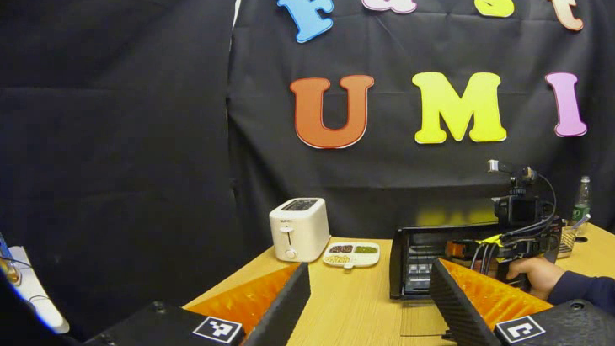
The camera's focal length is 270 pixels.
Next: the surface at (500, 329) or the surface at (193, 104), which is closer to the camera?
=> the surface at (500, 329)
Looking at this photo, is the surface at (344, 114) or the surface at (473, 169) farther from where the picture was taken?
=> the surface at (344, 114)
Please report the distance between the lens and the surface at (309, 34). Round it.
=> 96 centimeters
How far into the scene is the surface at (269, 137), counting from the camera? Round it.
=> 103 centimeters
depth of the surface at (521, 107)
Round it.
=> 72 centimeters
